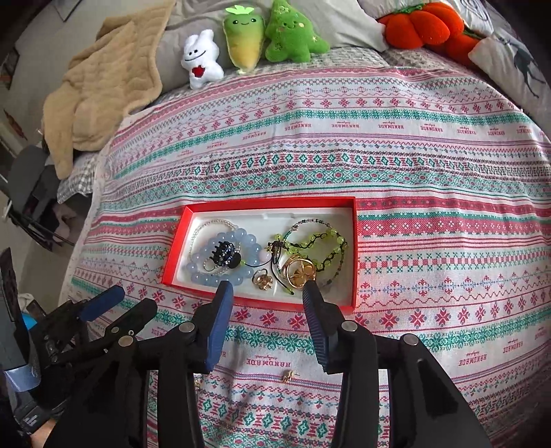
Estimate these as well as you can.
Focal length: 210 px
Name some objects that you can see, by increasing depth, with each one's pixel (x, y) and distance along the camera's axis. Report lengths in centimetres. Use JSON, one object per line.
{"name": "gold ring", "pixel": [306, 271], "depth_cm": 17.5}
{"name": "gold ring", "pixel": [260, 278], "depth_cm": 18.5}
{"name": "red box", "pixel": [181, 235], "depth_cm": 22.3}

